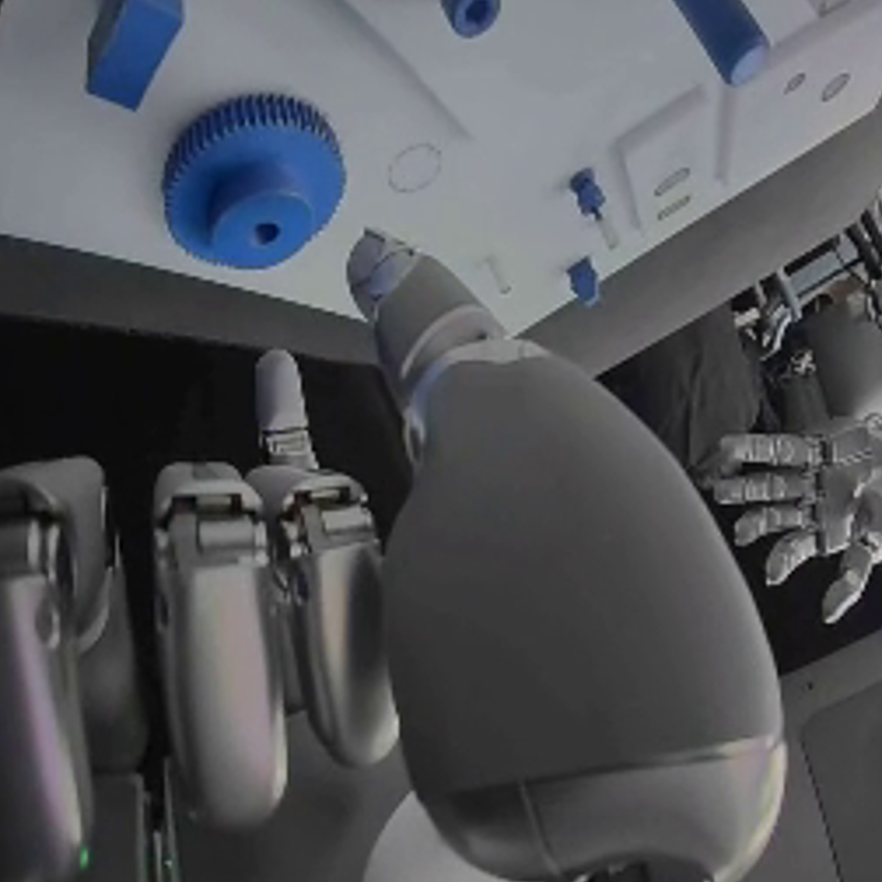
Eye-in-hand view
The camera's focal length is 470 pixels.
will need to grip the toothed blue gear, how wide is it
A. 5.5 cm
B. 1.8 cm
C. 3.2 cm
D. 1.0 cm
A
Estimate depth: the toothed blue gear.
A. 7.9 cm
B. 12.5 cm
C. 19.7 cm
B
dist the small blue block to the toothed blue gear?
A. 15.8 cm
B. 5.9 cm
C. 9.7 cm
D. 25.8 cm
B
